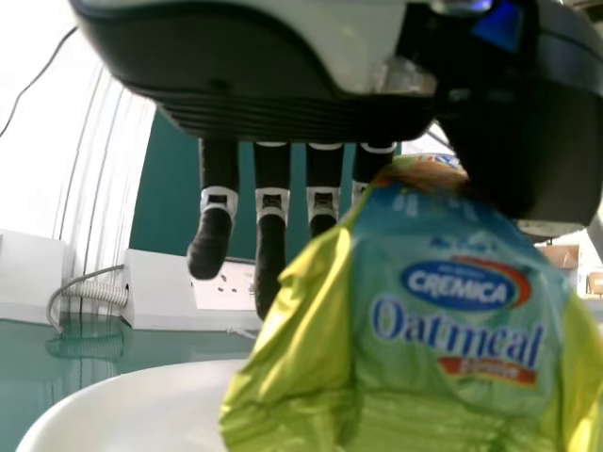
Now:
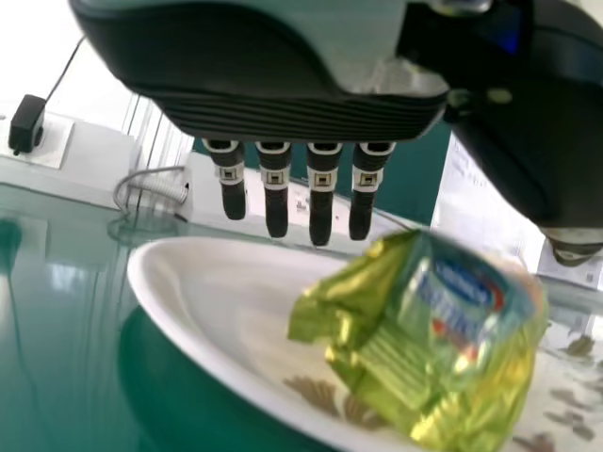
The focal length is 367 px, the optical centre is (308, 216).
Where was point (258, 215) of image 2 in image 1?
[207, 307]
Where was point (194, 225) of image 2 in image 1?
[138, 331]
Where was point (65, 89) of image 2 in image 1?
out of view
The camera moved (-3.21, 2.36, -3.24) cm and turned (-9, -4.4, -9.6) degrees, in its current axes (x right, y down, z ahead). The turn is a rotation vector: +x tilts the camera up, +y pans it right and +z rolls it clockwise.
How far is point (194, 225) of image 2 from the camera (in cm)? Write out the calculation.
In image 1: (138, 331)
Lens distortion: too large to triangulate
Depth by eye ~ 39.2 cm
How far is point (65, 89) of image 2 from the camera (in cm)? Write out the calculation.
In image 1: out of view, so can't triangulate
Depth by eye ~ 36.7 cm
